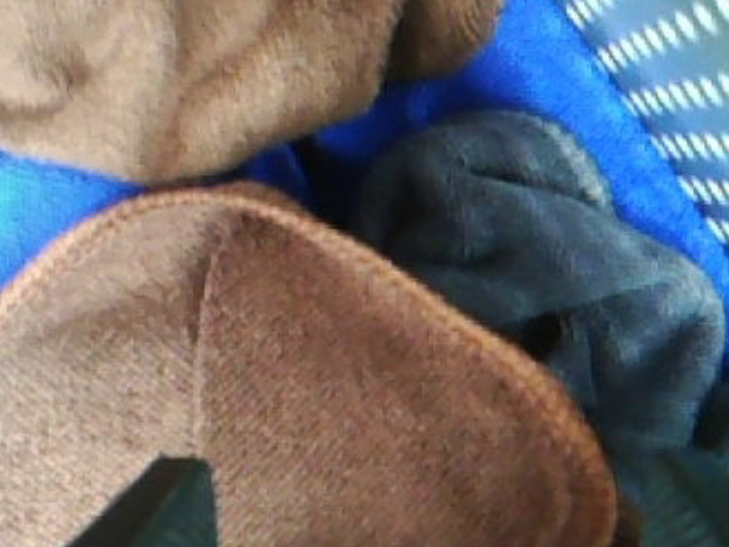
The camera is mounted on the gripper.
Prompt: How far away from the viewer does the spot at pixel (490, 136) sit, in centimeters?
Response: 19.6

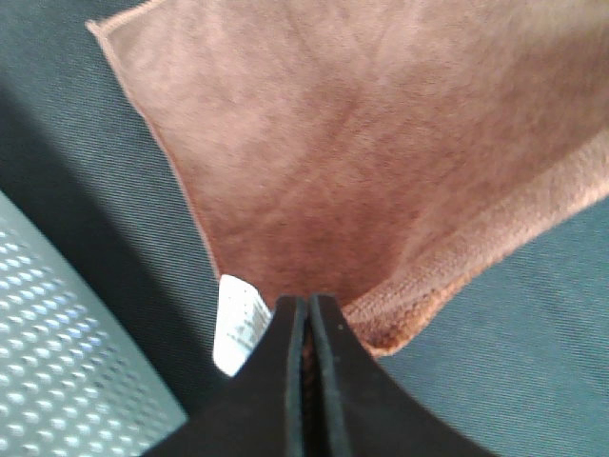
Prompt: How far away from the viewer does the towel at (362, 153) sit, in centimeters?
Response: 30.1

